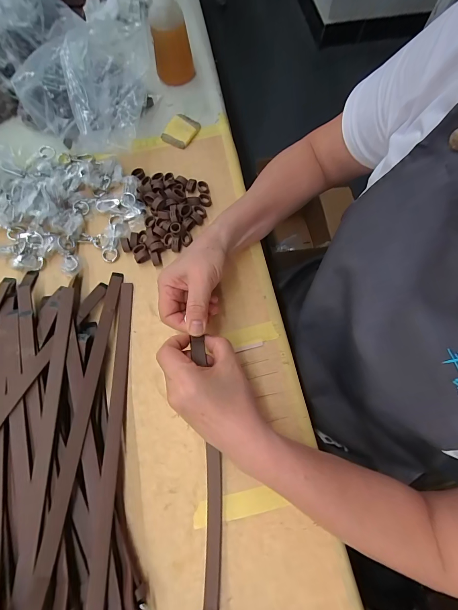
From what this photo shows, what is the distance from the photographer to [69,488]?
0.305 metres

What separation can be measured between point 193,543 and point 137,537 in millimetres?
60

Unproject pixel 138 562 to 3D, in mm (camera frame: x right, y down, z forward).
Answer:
(-93, 267, 306)

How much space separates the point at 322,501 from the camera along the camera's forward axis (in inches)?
10.64

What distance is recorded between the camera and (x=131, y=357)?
0.372 meters

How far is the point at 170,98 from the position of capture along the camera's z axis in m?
0.509

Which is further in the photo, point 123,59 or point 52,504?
point 123,59

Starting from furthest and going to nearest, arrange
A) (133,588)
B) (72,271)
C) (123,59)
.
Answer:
1. (123,59)
2. (72,271)
3. (133,588)

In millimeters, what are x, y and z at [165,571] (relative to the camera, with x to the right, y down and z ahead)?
(-65, 274, 303)

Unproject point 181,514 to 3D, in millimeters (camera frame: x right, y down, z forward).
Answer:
(-51, 226, 318)

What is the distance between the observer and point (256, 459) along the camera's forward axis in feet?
0.878

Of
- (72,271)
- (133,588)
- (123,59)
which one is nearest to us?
(133,588)

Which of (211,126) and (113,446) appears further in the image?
(211,126)

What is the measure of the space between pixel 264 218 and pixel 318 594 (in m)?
0.413

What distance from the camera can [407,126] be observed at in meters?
0.259

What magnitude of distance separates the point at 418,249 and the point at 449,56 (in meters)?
0.138

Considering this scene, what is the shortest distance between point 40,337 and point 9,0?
57.9 cm

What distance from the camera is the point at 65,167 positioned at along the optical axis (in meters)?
0.455

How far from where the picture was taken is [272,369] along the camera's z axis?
0.361 meters

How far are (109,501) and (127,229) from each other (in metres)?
0.333

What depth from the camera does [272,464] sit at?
0.861 ft

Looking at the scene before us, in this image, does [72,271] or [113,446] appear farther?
[72,271]

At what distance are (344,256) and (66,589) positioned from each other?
41.0 centimetres
